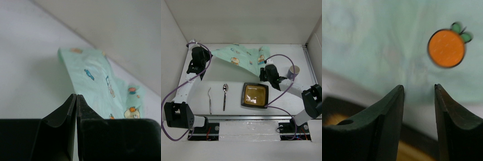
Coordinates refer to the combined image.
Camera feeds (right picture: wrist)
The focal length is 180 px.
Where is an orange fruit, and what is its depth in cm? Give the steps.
Position in the image: (446, 48)
Endpoints: (433, 62), (465, 28)
Span in pixels = sqrt((465 - 433)**2 + (62 - 28)**2) = 47 px
True span ~ 5.6 cm
Depth = focal length * true span / span in pixels = 180 * 5.6 / 47 = 21.4 cm
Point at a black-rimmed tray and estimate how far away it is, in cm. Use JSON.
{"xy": [327, 105], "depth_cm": 21.3}
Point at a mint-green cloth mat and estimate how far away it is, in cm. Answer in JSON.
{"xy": [370, 23], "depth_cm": 22.3}
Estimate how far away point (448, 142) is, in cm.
6.7
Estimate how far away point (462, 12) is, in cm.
21.4
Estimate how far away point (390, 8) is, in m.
0.223
